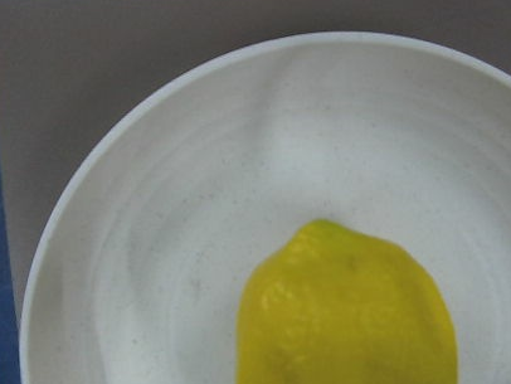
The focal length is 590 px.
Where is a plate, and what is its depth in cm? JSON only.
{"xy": [394, 137], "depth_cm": 19.4}
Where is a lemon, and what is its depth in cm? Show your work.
Position in the image: (346, 348)
Edges: (237, 366), (456, 366)
Size in pixels = 456 - 237 = 219 px
True size ≈ 5.8 cm
Depth = focal length × true size / size in pixels = 590 × 5.8 / 219 = 15.6 cm
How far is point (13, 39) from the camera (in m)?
0.192
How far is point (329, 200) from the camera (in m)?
0.198
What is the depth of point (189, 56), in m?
0.194
